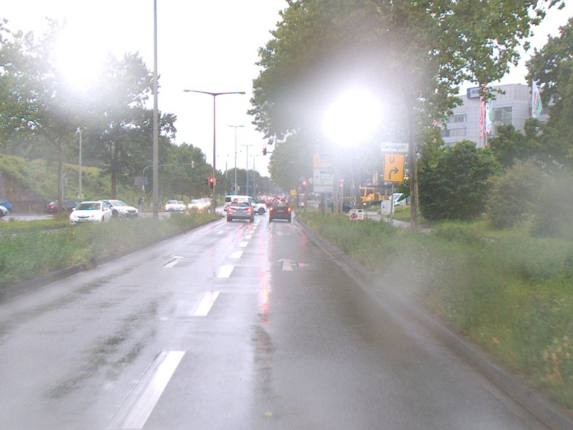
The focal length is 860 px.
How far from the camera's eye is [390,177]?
23.0 meters

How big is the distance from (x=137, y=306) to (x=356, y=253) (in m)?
11.1

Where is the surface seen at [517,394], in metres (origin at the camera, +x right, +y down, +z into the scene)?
(1.91, 1.42, 7.12)

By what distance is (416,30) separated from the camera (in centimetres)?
2117

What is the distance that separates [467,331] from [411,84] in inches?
470

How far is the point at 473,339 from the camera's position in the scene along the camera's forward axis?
906 centimetres

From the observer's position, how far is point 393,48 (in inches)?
836

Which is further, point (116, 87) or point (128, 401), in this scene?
point (116, 87)

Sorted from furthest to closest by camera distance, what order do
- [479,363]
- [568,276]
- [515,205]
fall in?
[515,205]
[568,276]
[479,363]

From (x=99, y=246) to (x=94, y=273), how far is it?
1.99 meters

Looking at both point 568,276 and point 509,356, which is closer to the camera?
point 509,356

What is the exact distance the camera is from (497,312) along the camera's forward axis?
1011cm

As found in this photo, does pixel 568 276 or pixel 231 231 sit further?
pixel 231 231

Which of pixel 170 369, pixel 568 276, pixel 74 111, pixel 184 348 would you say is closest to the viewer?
pixel 170 369

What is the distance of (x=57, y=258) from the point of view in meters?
16.7

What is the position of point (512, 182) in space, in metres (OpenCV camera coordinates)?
(11.22, -1.55, 42.61)

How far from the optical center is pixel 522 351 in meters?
7.51

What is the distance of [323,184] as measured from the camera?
66.0 m

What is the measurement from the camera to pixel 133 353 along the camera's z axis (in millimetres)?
8667

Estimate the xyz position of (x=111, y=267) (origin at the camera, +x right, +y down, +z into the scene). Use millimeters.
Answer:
(-3872, 1112, 19229)

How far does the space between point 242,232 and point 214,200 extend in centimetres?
1434

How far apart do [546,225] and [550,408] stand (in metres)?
30.2

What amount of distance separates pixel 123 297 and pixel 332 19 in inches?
534
